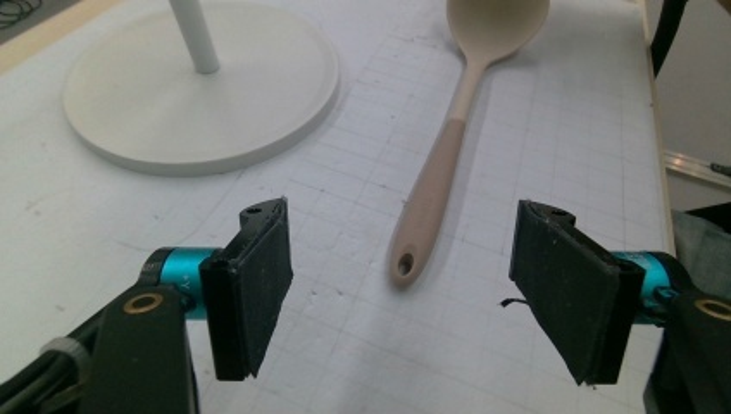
Tell me the distance between the camera and the spoon at pixel (x=493, y=25).
a) 53 cm
b) 84 cm
c) 34 cm
c
How far is the handle at pixel (x=419, y=223) from where the picture was taken?
a) 43 cm
b) 6 cm
c) 22 cm
d) 11 cm
c
width of the handle at pixel (x=419, y=223)?
a) 1 cm
b) 2 cm
b
Could you work out the distance between the handle at pixel (x=419, y=223) and the spoon at pixel (x=493, y=25)?
a) 8 cm
b) 13 cm
c) 23 cm
c
